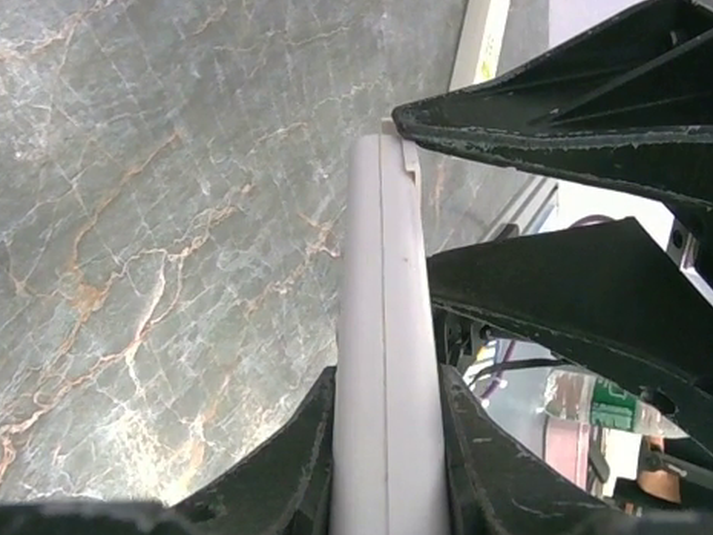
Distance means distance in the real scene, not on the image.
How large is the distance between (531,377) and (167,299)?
0.618 metres

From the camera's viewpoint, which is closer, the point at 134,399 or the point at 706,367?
the point at 706,367

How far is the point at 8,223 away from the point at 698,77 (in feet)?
0.596

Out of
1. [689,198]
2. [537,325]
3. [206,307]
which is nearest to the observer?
[689,198]

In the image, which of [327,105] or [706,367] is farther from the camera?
[327,105]

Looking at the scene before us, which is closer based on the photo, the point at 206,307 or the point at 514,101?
the point at 514,101

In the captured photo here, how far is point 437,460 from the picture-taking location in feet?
0.311

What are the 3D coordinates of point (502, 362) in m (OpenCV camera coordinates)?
(0.128, 0.083, 0.570)

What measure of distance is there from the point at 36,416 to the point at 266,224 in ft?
0.412

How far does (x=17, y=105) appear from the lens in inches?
7.47

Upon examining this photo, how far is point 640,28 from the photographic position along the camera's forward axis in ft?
0.530

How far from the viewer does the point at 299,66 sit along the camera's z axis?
30.6 cm

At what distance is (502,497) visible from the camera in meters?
0.076

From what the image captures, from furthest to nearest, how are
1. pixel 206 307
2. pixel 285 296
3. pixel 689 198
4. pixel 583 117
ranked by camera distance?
1. pixel 285 296
2. pixel 206 307
3. pixel 583 117
4. pixel 689 198

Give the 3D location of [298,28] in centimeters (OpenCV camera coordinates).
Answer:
(-2.5, -10.6, 30.1)

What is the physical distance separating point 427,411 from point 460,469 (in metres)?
0.013

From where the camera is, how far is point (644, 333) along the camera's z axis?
0.169m

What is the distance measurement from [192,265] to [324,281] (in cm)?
9.8

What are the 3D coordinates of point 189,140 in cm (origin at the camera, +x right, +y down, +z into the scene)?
(-6.1, -4.6, 24.9)

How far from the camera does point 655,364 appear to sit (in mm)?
162

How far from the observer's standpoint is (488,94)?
167 millimetres

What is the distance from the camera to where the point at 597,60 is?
0.165 metres

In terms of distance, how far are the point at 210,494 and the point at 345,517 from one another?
1.8 centimetres
